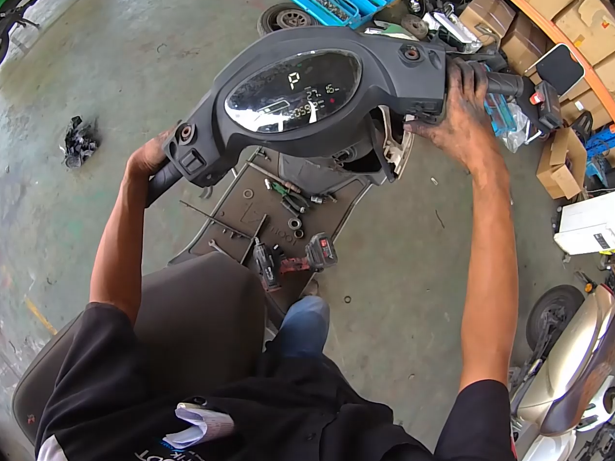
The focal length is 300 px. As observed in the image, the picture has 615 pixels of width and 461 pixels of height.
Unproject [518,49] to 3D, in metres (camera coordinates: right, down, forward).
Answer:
(1.896, -1.564, 1.808)

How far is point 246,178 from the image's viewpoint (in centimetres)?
105.8

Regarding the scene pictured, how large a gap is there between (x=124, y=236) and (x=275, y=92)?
0.998 feet

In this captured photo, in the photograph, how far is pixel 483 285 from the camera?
33.1cm

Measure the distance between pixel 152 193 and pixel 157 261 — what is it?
1140 mm

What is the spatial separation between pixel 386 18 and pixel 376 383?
97.80 inches

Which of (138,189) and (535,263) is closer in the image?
(138,189)

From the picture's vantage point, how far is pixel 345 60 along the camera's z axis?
35.1cm

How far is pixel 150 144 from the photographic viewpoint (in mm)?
434

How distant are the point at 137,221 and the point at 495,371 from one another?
1.803 ft

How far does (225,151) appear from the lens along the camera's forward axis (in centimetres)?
42.4

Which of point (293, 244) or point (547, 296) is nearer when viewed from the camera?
point (293, 244)

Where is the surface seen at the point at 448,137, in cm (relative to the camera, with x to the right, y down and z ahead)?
(18.5, -11.9, 34.9)

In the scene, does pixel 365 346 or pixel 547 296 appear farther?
pixel 547 296

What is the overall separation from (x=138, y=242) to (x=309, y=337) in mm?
500

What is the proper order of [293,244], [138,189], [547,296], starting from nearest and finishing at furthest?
[138,189], [293,244], [547,296]

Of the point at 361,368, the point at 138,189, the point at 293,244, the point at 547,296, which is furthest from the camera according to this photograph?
the point at 547,296

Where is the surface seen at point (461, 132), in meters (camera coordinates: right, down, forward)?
(0.197, -0.122, 0.333)

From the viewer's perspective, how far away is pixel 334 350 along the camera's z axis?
4.786ft

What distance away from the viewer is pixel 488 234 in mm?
328

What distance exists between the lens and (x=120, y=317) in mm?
333

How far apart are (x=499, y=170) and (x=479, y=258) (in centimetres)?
11.3

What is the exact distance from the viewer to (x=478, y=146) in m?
0.322
